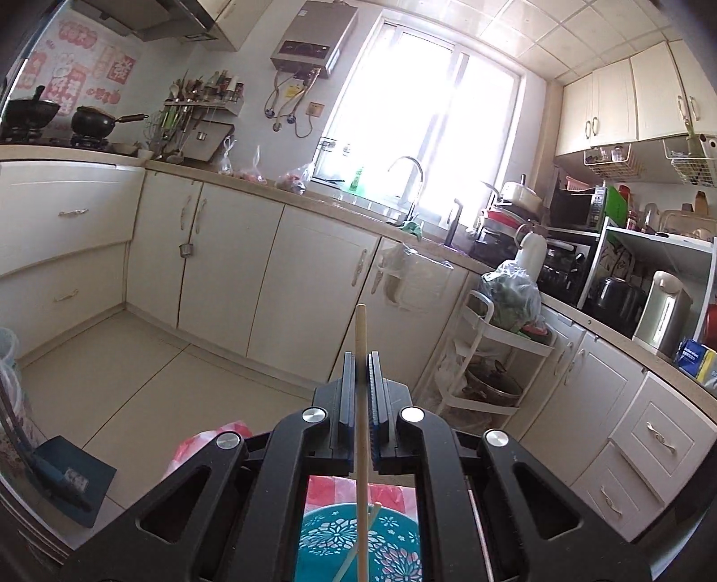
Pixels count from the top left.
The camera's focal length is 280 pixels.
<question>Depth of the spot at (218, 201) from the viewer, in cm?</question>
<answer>I'd estimate 93.4 cm.</answer>
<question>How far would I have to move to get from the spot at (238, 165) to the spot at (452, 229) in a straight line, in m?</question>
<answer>Best guess: 1.137 m.</answer>
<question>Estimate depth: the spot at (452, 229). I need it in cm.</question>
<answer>About 137.4 cm.</answer>
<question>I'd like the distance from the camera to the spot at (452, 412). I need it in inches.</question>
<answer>It's about 38.1 in away.</answer>
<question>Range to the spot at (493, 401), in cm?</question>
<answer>Depth: 86.5 cm.</answer>
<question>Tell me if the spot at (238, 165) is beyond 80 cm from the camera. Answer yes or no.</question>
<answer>yes</answer>
